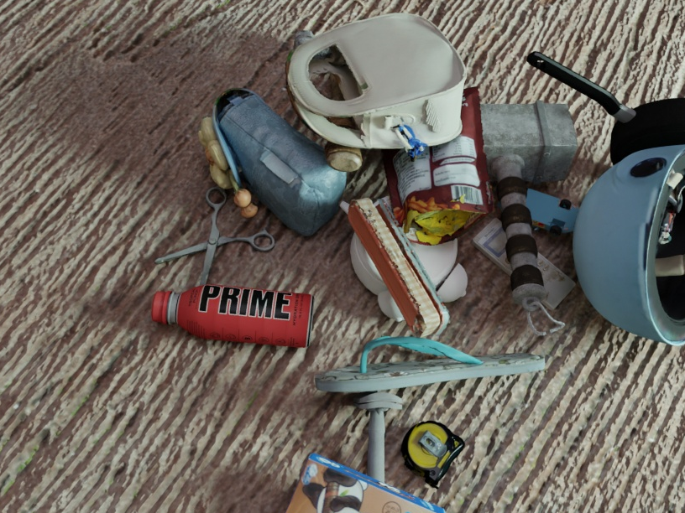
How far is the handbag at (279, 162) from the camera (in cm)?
93.6
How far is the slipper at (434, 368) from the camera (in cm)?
86.2
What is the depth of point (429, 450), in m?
0.82
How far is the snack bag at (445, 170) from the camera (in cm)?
91.7
